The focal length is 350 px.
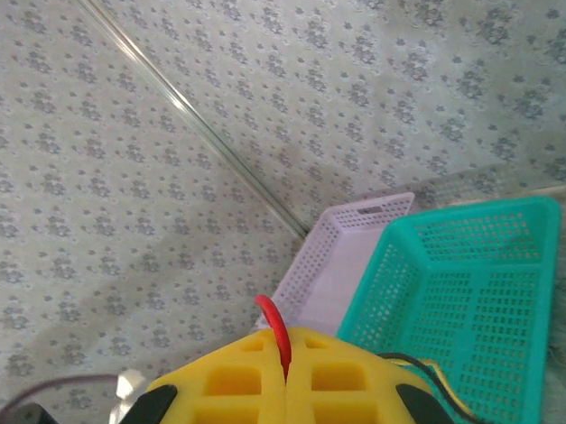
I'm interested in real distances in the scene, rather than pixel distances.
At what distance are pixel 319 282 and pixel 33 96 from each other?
0.727 metres

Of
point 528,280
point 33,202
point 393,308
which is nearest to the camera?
point 528,280

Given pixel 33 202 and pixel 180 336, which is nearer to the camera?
pixel 33 202

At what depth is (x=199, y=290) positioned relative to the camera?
875 millimetres

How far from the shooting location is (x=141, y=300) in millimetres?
789

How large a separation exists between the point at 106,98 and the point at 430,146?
708 millimetres

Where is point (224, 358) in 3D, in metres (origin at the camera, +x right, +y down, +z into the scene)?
(-0.012, 0.031, 0.074)

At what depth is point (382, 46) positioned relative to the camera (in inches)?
21.82

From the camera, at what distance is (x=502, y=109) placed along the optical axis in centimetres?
53.4

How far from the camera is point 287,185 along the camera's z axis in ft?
3.181

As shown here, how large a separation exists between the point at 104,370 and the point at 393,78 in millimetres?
796

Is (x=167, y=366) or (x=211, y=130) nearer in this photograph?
(x=167, y=366)

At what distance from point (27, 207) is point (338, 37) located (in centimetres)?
66.5

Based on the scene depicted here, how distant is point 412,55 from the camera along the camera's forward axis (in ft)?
1.774

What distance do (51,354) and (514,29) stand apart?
935 mm

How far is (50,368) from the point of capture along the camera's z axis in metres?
0.671

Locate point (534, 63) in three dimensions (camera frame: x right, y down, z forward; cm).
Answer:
(33.7, -19.9, 46.8)

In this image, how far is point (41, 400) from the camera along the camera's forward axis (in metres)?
0.657

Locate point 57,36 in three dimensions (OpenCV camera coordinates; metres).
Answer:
(-0.490, -0.381, 0.756)

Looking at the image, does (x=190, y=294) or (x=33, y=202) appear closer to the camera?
(x=33, y=202)

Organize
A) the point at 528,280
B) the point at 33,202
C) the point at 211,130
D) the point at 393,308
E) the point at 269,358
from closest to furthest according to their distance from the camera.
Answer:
the point at 269,358
the point at 528,280
the point at 393,308
the point at 33,202
the point at 211,130

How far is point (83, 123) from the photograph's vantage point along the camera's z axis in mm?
767

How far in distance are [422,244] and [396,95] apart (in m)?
0.262
